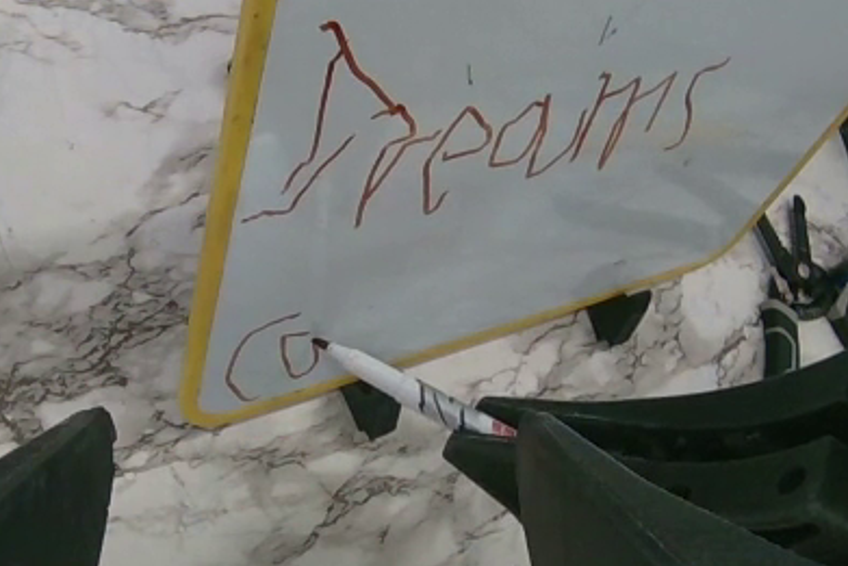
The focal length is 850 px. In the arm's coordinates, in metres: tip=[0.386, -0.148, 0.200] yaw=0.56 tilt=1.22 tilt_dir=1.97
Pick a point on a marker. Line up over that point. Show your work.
Marker: pixel (404, 389)
Spot straight below the gripper: (127, 518)
Offset right in the image ≈ 0.072 m
Offset up in the image ≈ 0.038 m
Image right, in the arm's axes = (cos(yaw), sin(yaw)) = (cos(0.56), sin(0.56)) = (0.847, 0.531)
Image up, in the arm's axes = (-sin(yaw), cos(yaw)) = (-0.531, 0.847)
Move = offset right · image right + offset up · image up = 0.072 · (0.847, 0.531) + 0.038 · (-0.531, 0.847) = (0.041, 0.070) m
Target = tip + move = (0.386, -0.148) + (0.041, 0.070) = (0.427, -0.078) m
Length of the move = √(0.041² + 0.070²) = 0.081 m
Lined up already (within 0.02 m)? 0.081 ≥ 0.02, so no
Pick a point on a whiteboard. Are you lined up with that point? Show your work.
Whiteboard: pixel (545, 48)
Spot straight below the gripper: (127, 518)
Offset right in the image ≈ 0.069 m
Offset up in the image ≈ 0.109 m
Image right, in the arm's axes = (cos(yaw), sin(yaw)) = (cos(0.56), sin(0.56)) = (0.847, 0.531)
Image up, in the arm's axes = (-sin(yaw), cos(yaw)) = (-0.531, 0.847)
Move = offset right · image right + offset up · image up = 0.069 · (0.847, 0.531) + 0.109 · (-0.531, 0.847) = (0.001, 0.129) m
Target = tip + move = (0.386, -0.148) + (0.001, 0.129) = (0.387, -0.019) m
Length of the move = √(0.001² + 0.129²) = 0.129 m
Lined up (within 0.02 m)? 0.129 ≥ 0.02, so no
